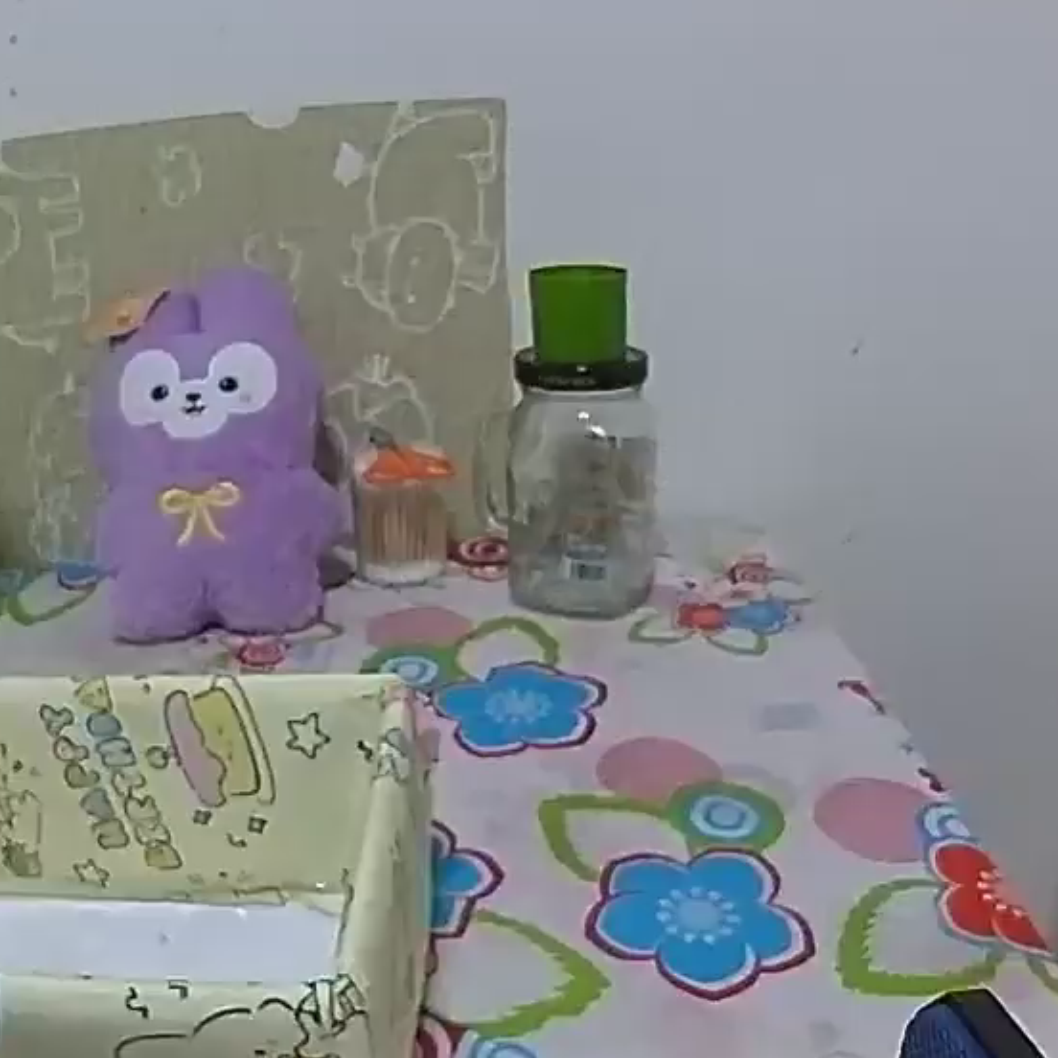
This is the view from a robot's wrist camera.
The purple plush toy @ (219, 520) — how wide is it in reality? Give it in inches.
4.9 in.
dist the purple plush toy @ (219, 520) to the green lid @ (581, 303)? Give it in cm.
22.0 cm.
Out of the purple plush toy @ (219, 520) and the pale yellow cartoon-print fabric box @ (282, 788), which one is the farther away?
The purple plush toy.
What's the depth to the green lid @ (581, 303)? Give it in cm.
57.1 cm.
